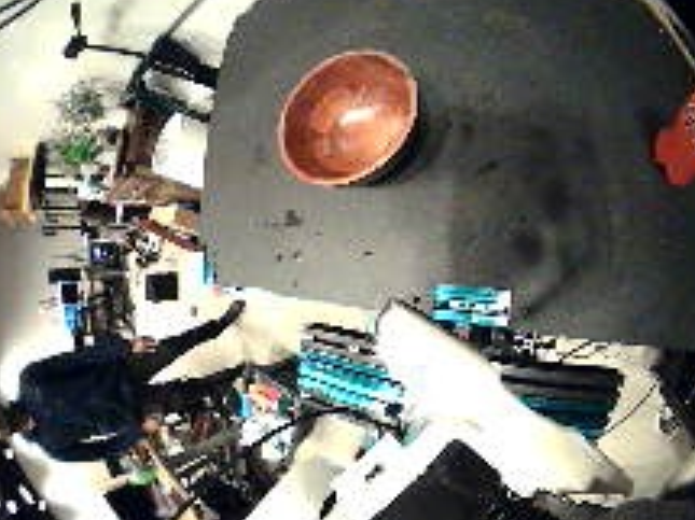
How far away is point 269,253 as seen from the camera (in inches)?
17.60

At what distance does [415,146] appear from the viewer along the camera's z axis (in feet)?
1.071

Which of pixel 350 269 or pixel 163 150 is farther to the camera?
pixel 163 150

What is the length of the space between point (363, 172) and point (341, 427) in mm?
1601

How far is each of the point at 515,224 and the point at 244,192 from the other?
47.8 centimetres

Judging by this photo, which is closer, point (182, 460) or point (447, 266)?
point (447, 266)

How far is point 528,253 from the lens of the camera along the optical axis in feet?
0.853

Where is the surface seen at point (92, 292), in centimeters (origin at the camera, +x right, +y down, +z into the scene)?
(-452.9, 47.2, 303.0)

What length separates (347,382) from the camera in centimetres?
46.3

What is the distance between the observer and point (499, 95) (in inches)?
10.62

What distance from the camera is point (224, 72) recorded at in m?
0.565

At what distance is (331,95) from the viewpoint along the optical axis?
0.331 metres

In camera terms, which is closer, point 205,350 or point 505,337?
point 505,337

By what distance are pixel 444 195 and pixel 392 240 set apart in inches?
3.55

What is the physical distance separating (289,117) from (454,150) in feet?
0.740

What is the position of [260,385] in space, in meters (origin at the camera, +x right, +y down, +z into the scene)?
(-0.469, 0.687, 1.203)

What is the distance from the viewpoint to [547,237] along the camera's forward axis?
249mm

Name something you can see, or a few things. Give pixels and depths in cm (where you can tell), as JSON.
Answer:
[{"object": "dark table", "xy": [502, 46]}, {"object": "brown wooden bowl", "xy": [347, 117], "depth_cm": 35.0}]
